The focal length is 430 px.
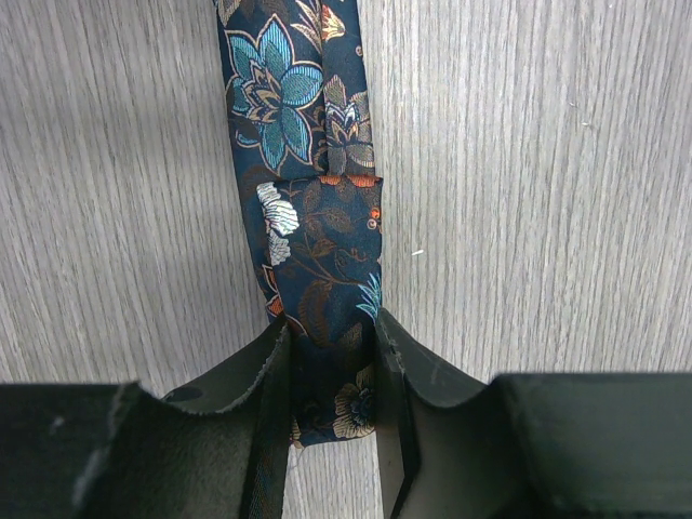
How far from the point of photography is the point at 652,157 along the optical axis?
0.471ft

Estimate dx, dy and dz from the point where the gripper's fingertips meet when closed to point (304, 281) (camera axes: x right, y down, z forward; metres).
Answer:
(-0.008, -0.013, -0.032)

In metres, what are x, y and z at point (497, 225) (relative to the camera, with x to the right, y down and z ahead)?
(0.053, -0.013, 0.149)

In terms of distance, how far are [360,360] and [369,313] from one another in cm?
1.4

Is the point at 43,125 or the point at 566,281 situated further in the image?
the point at 566,281

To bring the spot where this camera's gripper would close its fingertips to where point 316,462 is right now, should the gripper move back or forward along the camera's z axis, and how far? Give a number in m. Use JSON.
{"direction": "forward", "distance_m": 0.027}

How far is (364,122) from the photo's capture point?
0.13 m

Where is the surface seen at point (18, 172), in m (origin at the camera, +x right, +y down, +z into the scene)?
(-0.108, -0.029, 0.138)

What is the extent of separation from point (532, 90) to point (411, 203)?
53mm

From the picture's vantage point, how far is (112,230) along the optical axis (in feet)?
0.47

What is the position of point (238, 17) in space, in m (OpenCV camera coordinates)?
(-0.030, -0.066, 0.114)

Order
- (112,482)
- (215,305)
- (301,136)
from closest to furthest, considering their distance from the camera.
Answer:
(112,482)
(301,136)
(215,305)

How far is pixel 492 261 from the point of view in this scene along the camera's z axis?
0.15m

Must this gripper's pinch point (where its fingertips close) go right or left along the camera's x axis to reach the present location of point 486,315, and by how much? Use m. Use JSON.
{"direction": "right", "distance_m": 0.055}

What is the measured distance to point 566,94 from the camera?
0.14 m

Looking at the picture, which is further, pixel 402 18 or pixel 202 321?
pixel 202 321

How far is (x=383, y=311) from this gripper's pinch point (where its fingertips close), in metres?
0.02

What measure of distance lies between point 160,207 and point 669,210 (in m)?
0.18

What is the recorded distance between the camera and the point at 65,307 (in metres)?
0.15

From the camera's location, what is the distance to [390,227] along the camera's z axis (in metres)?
0.15

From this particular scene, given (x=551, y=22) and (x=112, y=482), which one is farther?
(x=551, y=22)

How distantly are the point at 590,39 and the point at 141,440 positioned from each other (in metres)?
0.16

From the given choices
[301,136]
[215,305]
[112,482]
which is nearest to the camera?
[112,482]

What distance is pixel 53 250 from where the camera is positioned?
146 mm

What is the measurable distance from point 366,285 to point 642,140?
0.11 meters

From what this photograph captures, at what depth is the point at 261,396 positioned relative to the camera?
0.247 feet

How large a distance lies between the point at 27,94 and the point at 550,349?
0.20 m
